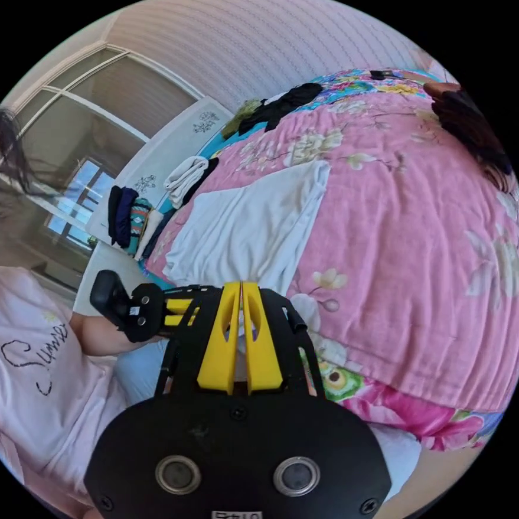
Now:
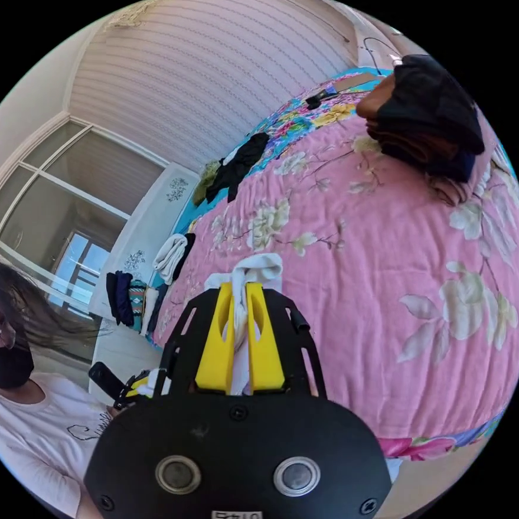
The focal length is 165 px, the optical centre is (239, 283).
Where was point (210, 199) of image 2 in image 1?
[243, 132]
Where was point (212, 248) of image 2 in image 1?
[237, 168]
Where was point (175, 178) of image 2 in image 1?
[207, 111]
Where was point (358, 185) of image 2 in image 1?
[419, 137]
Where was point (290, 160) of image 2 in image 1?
[347, 104]
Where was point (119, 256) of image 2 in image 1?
[129, 178]
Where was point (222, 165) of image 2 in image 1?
[263, 104]
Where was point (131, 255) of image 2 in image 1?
[142, 178]
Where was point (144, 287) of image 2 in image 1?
[149, 208]
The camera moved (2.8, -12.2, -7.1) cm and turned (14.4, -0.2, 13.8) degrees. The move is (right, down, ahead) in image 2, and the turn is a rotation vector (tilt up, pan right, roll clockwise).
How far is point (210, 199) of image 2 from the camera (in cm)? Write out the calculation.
Match in image 1: (243, 132)
Lens distortion: too large to triangulate
Depth by eye ≈ 108.2 cm
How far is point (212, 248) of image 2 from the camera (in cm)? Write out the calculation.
Match in image 1: (237, 168)
Lens distortion: too large to triangulate
Depth by eye ≈ 69.4 cm
